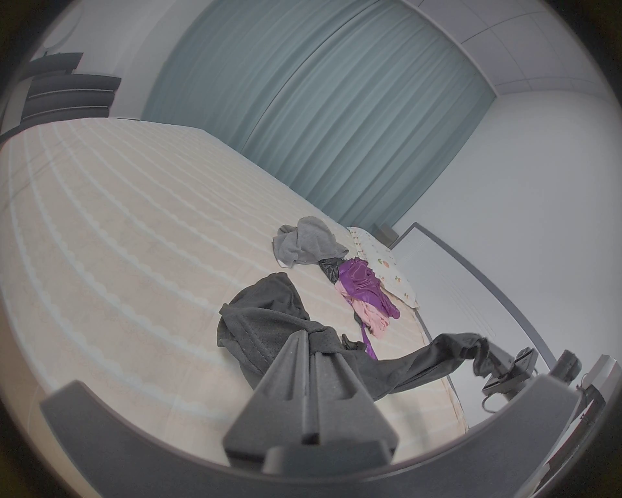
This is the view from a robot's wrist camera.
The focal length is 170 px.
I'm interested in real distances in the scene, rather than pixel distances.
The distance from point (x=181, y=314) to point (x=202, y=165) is 25.9 in.
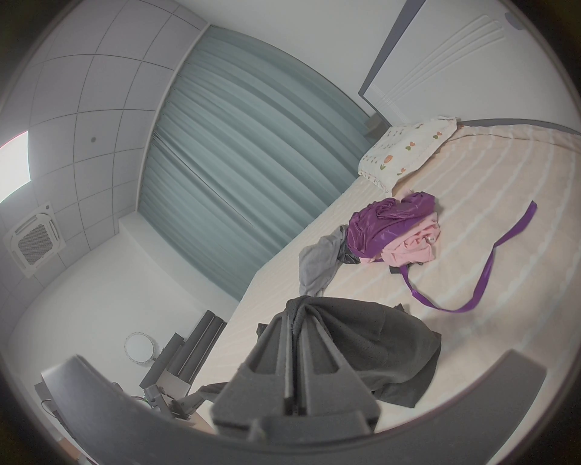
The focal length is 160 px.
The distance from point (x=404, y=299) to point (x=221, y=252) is 93.0 in.
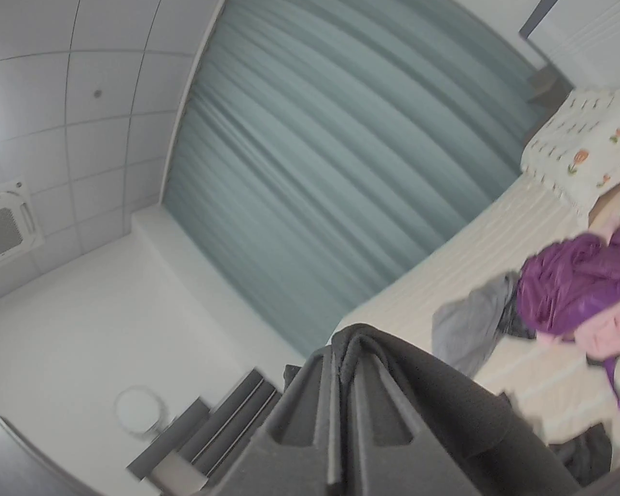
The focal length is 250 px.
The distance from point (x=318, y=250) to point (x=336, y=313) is 25.6 in.
